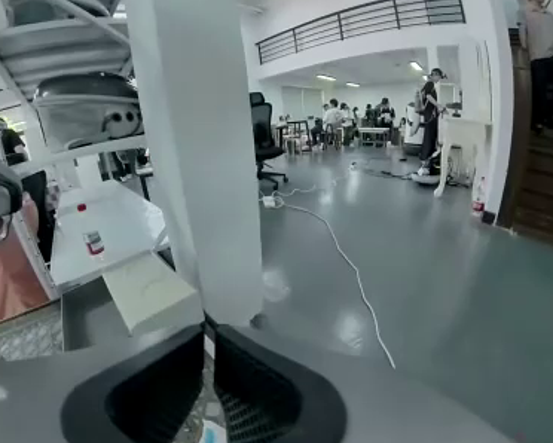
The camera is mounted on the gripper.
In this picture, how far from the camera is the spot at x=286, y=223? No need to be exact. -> 1.7m.
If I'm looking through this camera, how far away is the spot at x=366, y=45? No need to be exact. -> 4.6m.
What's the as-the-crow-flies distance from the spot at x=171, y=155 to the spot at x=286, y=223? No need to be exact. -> 1.3m.
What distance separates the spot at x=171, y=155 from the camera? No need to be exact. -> 0.5m.
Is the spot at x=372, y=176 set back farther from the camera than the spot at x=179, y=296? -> Yes.
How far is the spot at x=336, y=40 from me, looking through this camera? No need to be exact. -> 4.9m.
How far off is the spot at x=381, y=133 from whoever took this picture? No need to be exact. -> 5.4m.
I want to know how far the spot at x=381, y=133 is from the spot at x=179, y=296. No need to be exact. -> 6.2m.
